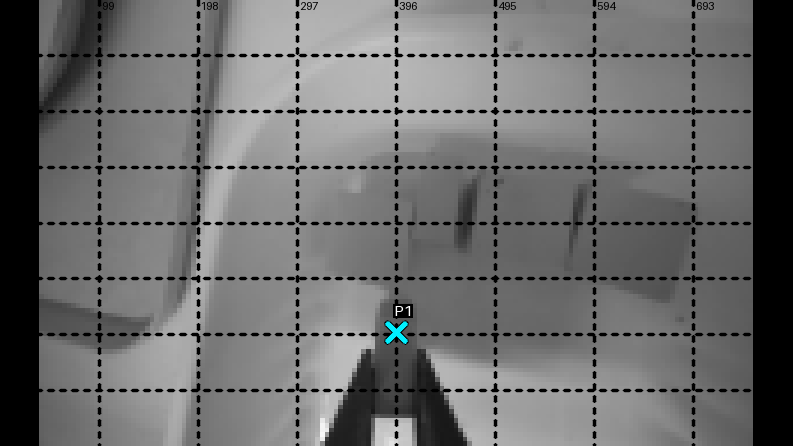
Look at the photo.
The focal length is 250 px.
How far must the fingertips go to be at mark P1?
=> ~1.7cm
